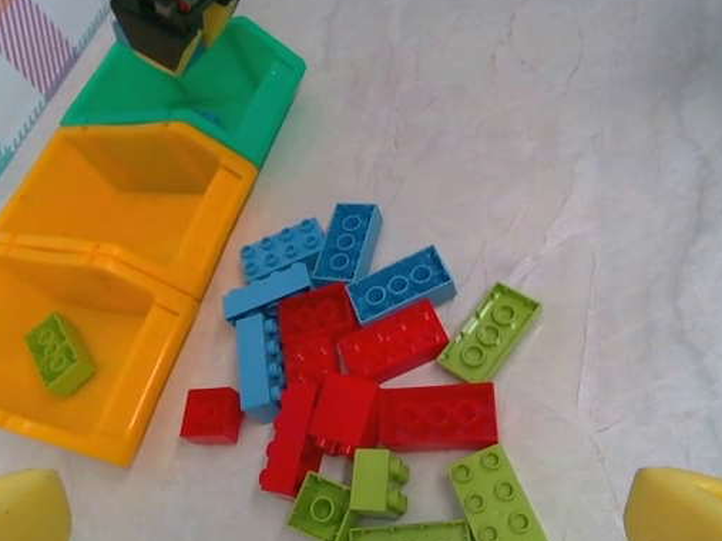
Moving left or right — which one takes the gripper away from the blue brick located at (417, 278)?
left
Should the gripper translate right or left in the image frame to decrease separation from the red lego located at (430, 417)?
right
To get to the red lego located at (430, 417), does the blue brick located at (417, 278) need to travel up or down in the frame?
down
